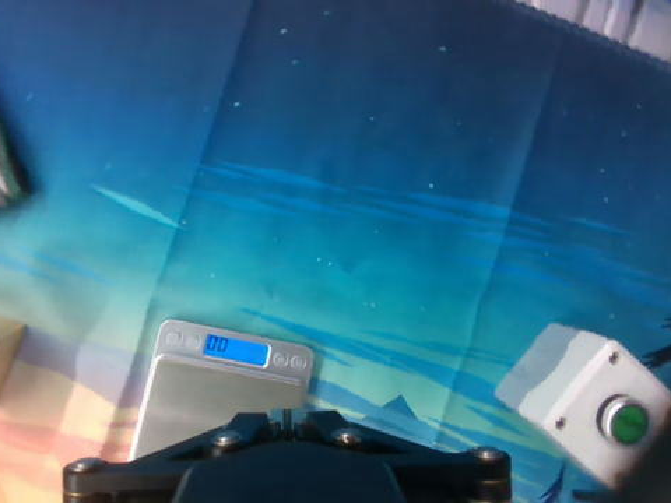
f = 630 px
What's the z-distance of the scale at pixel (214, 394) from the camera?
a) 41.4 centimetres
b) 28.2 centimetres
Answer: a
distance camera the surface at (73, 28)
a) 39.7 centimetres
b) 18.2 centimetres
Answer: a
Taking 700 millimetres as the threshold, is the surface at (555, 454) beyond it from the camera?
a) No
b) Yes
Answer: a
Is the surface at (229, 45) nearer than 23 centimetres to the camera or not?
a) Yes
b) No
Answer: b
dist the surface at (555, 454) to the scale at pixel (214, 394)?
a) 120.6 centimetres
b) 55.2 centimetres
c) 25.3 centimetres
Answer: c
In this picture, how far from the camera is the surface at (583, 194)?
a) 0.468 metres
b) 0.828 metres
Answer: a
